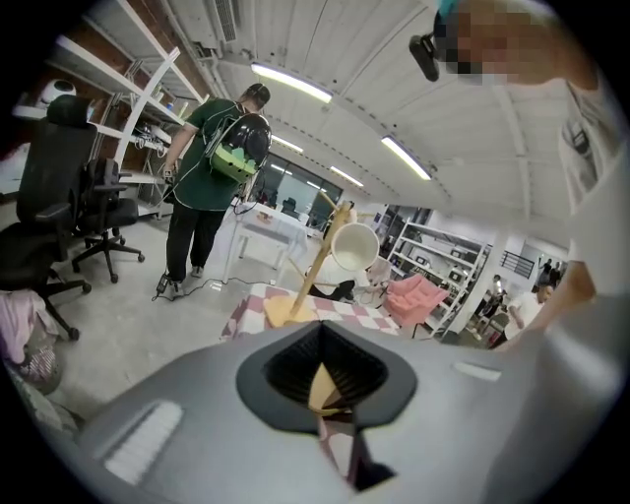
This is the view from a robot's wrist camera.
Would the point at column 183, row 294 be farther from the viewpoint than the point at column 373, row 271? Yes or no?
no

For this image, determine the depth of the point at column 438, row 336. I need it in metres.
Maybe 2.12 m.

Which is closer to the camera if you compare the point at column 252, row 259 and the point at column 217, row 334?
That's the point at column 217, row 334.

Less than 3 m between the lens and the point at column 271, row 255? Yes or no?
yes

